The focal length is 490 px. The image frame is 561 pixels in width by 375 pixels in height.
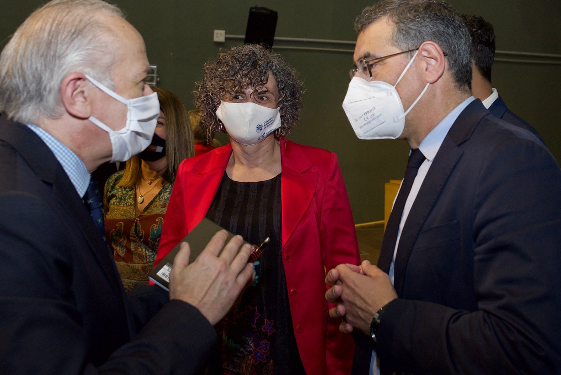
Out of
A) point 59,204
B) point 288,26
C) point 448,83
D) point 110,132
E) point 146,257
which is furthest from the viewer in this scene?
point 288,26

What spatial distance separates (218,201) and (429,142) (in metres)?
0.95

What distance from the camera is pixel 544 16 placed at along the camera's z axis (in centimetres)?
758

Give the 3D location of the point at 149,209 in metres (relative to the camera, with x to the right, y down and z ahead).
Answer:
(-0.63, 0.11, 2.36)

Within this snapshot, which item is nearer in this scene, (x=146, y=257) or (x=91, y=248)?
(x=91, y=248)

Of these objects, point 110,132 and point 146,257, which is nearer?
point 110,132

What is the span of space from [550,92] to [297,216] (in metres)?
7.31

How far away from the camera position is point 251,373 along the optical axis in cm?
180

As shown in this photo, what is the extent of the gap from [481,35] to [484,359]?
1.84 m

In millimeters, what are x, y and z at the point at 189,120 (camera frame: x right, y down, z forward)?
(-493, -363, 2643)

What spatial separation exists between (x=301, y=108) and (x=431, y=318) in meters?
1.37

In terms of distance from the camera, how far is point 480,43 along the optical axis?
2374mm

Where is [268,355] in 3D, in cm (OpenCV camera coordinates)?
(-4, 61, 181)

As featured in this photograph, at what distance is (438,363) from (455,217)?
32 cm

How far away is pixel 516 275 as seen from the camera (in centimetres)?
95

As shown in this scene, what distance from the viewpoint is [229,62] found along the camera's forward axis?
2111 millimetres

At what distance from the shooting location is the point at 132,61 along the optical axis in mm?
1110

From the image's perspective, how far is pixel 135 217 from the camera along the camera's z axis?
7.74ft

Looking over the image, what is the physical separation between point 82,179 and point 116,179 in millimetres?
1612

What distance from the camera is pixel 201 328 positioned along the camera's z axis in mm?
983

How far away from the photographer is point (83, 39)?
1021mm

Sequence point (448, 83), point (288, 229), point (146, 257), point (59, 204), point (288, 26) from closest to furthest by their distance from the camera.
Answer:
point (59, 204) < point (448, 83) < point (288, 229) < point (146, 257) < point (288, 26)

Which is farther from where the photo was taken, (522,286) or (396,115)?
(396,115)
